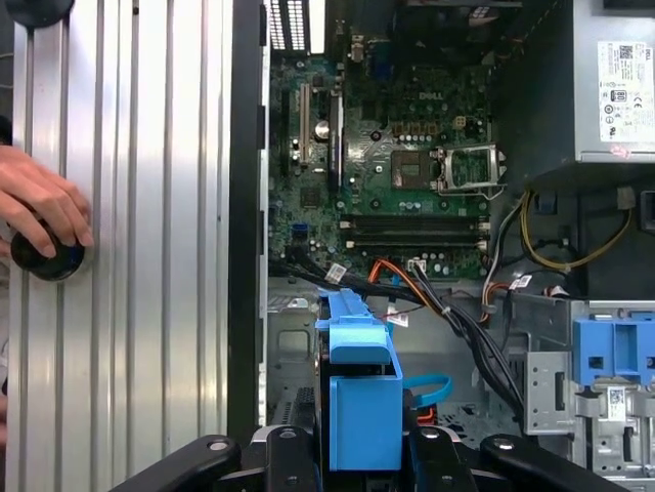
Q: Compute the depth of pixel (156, 398) in camera coordinates.
A: 0.453 m
Q: Pixel (181, 140) to pixel (387, 157), how far?
A: 0.234 m
Q: Between pixel (156, 398) and pixel (570, 399), how far is it?
A: 0.406 m
Q: Depth estimate for pixel (427, 247), please.
A: 0.435 m
Q: Which is closer to where the photo was taken from, pixel (181, 140) or pixel (570, 399)?
A: Pixel (570, 399)
Q: Looking at this photo, what's the depth of pixel (495, 157)?
A: 0.423 m
